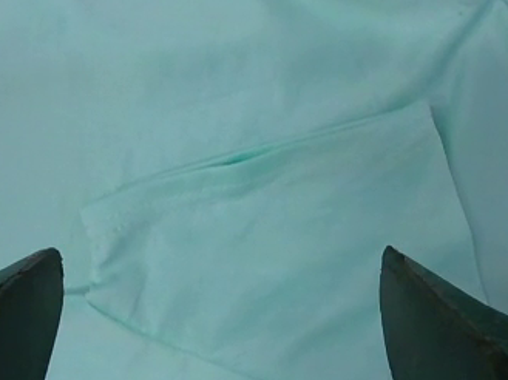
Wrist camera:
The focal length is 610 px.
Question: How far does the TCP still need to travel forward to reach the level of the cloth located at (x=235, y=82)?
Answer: 13.4 cm

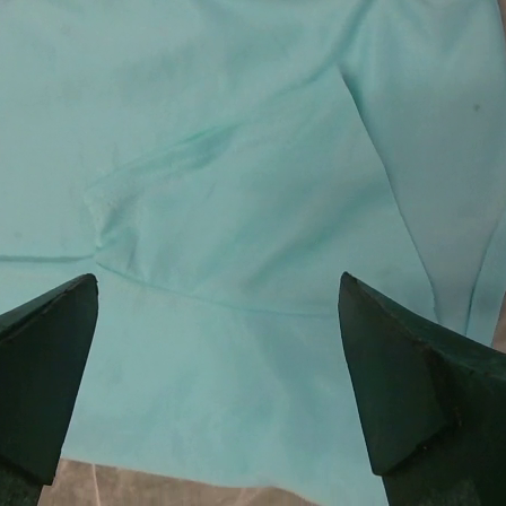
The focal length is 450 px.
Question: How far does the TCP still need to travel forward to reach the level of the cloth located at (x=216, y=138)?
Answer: 12.2 cm

